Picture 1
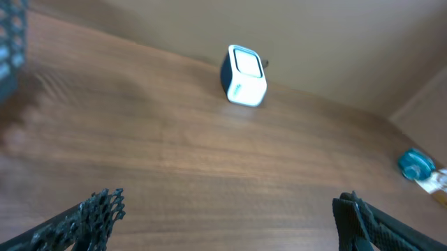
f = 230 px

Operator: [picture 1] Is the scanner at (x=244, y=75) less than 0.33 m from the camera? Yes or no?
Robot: no
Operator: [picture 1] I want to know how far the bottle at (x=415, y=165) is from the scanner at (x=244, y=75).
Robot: I'd say 0.508 m.
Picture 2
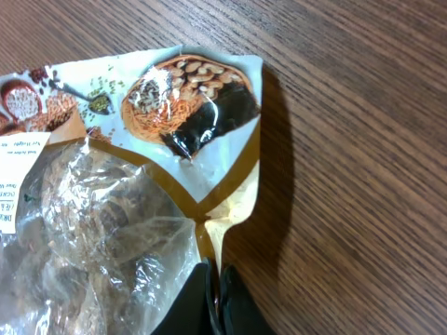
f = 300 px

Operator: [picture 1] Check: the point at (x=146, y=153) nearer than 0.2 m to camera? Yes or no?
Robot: no
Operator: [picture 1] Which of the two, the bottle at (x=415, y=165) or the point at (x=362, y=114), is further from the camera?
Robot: The farther one is the point at (x=362, y=114).
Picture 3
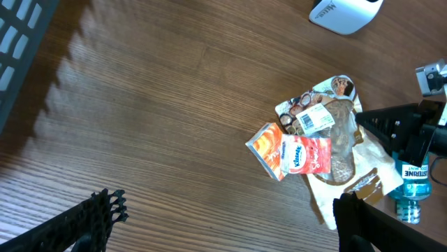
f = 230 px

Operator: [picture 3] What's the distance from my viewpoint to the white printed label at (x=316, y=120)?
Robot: Close to 0.351 m.
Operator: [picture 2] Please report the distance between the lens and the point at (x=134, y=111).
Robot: The point at (x=134, y=111) sits about 0.101 m away.
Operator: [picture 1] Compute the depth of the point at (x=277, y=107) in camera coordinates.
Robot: Maybe 0.589 m.
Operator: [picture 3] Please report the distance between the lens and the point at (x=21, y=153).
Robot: About 0.280 m.
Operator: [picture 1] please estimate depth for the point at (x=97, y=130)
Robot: I'd estimate 0.302 m.
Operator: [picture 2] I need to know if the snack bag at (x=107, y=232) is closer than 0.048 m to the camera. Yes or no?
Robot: no
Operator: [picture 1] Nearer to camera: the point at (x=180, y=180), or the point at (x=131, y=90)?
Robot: The point at (x=180, y=180) is nearer the lens.
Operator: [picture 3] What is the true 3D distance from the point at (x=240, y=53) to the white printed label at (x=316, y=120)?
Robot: Just about 0.156 m.
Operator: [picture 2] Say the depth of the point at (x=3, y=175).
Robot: Roughly 0.113 m from the viewpoint.
